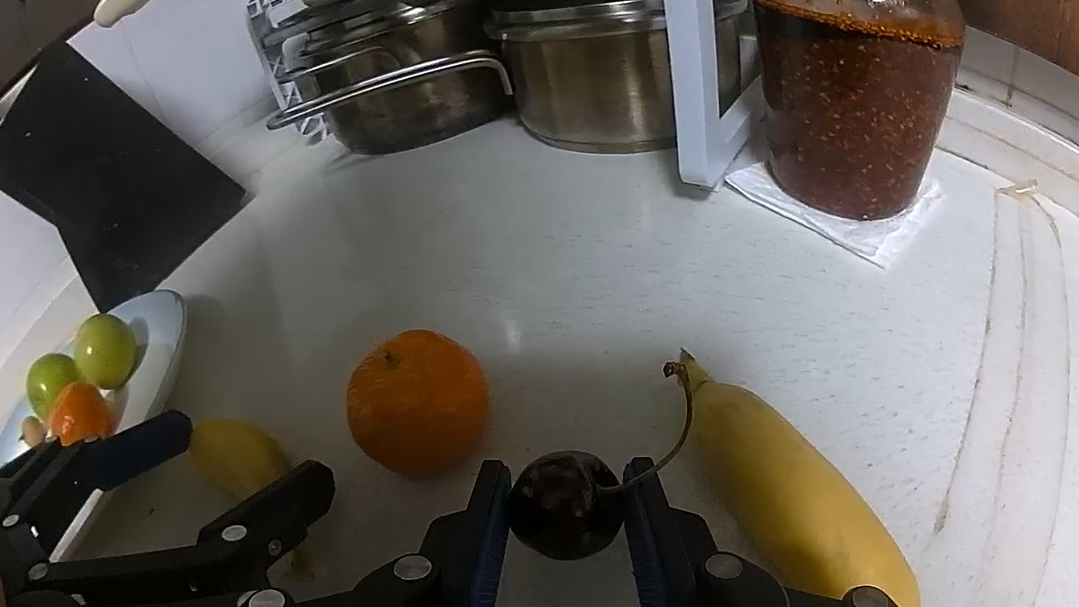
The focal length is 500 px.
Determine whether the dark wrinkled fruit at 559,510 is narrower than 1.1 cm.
no
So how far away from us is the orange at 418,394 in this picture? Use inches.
5.5 in
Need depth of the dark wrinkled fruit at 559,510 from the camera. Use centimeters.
10.5 cm
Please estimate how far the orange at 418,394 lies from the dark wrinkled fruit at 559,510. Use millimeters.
59 mm
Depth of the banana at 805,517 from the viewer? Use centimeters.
10.3 cm
